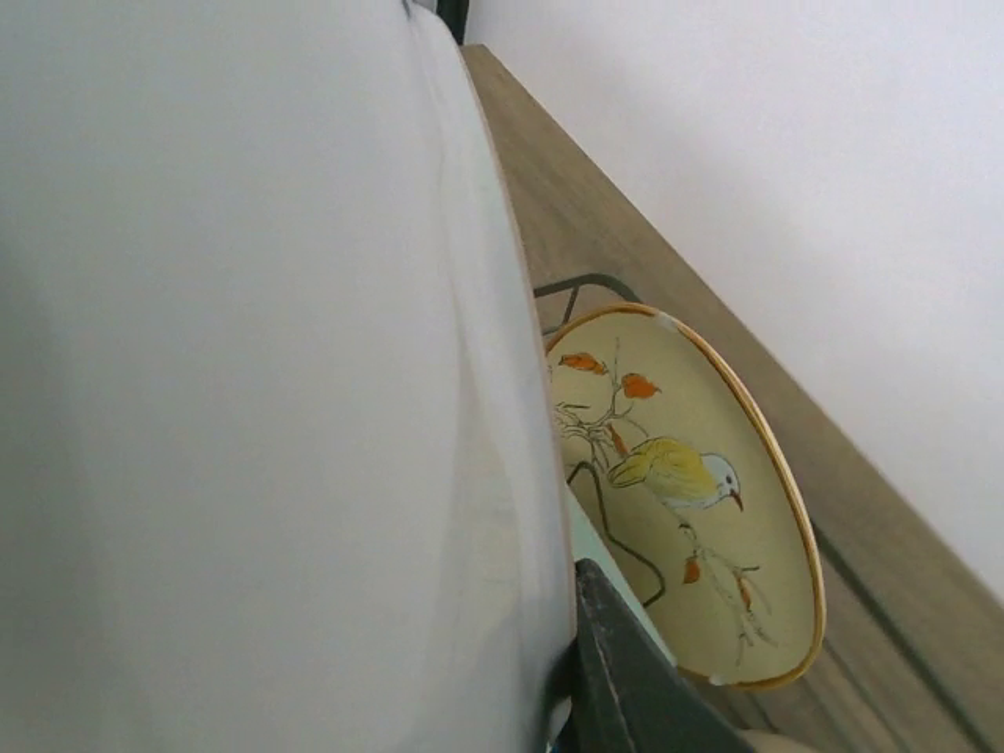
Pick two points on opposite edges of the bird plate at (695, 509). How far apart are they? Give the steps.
Real size ≈ 18.4 cm
Edge pixels: (597, 311), (783, 683)
Size in pixels = √((783 − 597)² + (683 − 311)²) = 416 px
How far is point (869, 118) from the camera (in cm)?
40.9
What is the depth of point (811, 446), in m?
0.486
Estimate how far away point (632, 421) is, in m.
0.327
